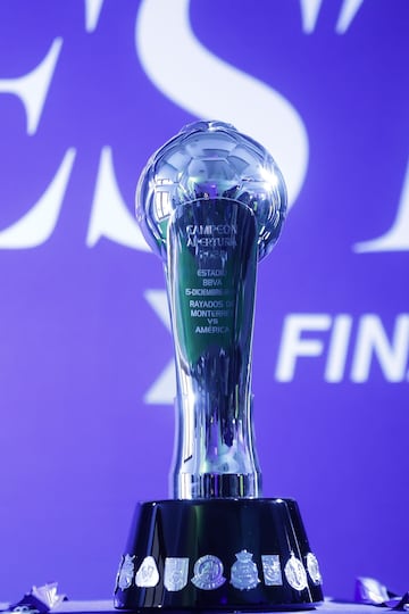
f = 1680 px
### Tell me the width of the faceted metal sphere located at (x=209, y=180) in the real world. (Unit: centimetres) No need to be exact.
Looks like 19 cm.

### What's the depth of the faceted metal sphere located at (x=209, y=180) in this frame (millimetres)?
I'd estimate 2124 mm.

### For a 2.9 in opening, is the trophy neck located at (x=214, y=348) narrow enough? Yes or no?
No.

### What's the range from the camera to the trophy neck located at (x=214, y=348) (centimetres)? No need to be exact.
It's about 210 cm away.

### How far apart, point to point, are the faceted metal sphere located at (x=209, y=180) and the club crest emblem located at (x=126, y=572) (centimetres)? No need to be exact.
It's about 50 cm.

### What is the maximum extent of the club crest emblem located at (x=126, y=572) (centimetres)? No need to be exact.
Around 4 cm, longest side.

